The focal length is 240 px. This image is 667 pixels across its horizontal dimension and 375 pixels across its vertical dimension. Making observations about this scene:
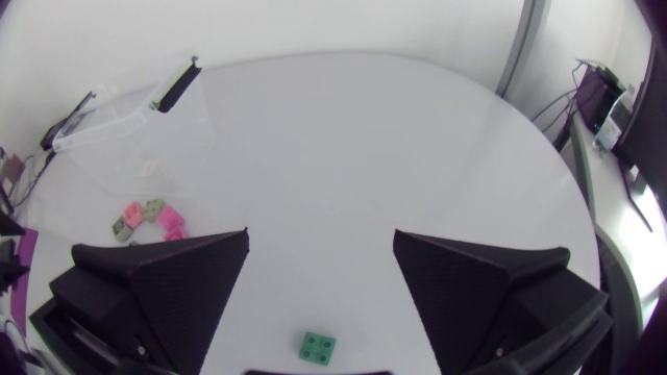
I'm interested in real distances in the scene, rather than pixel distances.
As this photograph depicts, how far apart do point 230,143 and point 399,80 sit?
402mm

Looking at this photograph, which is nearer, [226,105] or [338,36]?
[226,105]

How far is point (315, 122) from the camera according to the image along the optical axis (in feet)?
1.381

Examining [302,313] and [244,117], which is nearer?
[302,313]

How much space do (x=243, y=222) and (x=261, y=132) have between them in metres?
0.177

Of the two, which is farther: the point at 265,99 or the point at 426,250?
the point at 265,99

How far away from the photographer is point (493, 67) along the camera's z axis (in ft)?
2.143

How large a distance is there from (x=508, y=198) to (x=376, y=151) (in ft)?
0.792

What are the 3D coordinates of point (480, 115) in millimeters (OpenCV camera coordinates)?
(352, -136, 437)

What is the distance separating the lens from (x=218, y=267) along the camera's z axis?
0.074 m

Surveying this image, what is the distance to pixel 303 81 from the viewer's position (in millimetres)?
516

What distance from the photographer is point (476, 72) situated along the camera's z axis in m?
0.678

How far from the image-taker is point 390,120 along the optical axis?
420 millimetres

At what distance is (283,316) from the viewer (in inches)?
8.92

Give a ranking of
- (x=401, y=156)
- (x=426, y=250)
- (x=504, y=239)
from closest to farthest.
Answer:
(x=426, y=250) → (x=504, y=239) → (x=401, y=156)

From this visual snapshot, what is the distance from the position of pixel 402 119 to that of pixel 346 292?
322 millimetres

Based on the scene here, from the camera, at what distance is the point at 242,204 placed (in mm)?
319

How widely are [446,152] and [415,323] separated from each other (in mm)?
278

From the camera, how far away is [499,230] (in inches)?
10.69

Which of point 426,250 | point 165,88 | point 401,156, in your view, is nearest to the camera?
point 426,250

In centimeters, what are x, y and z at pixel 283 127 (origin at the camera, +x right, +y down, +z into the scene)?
(-7.2, -8.6, 41.6)

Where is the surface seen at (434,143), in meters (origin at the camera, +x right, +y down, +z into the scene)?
(0.192, -0.056, 0.381)

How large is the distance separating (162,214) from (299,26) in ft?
1.860
